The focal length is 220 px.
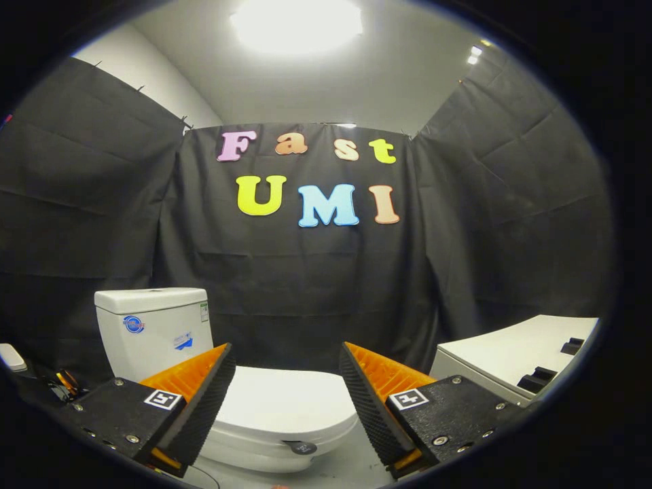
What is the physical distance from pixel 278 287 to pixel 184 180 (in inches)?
39.31

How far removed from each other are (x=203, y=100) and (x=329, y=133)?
2.610m

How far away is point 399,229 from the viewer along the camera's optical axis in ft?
4.107

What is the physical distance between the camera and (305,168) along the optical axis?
1.363 m

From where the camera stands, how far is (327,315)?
3.543 ft

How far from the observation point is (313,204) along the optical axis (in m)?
1.271

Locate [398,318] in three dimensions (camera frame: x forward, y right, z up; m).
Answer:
(1.107, 0.406, -0.454)

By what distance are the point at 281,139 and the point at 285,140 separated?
36mm

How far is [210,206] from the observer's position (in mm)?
1175

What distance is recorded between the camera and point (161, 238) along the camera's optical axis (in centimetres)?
104.1

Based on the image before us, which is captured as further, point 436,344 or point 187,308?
point 436,344

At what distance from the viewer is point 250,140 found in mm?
1418

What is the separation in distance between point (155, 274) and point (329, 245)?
101.5 centimetres

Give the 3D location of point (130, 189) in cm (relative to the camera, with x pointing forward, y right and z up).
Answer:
(85.2, -107.1, 38.3)

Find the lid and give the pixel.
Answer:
[280, 405]

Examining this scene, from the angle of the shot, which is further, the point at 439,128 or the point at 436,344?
the point at 439,128

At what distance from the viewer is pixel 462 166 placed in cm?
97.3

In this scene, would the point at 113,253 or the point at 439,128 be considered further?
the point at 439,128
